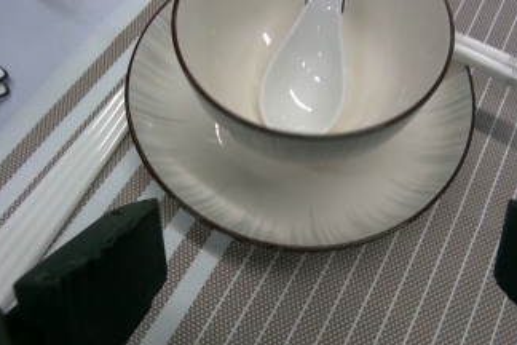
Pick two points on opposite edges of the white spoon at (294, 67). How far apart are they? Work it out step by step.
Actual size ≈ 3.8 cm
Edges: (268, 67), (343, 67)
Size in pixels = 343 − 268 = 75 px
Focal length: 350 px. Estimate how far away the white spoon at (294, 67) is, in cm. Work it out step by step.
Depth = focal length × actual size / size in pixels = 350 × 3.8 / 75 = 17.7 cm
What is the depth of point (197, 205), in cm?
16.1
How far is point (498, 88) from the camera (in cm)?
22.1
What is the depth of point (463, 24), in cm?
23.7
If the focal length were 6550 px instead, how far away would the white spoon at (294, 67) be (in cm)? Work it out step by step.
Depth = focal length × actual size / size in pixels = 6550 × 3.8 / 75 = 331.9 cm
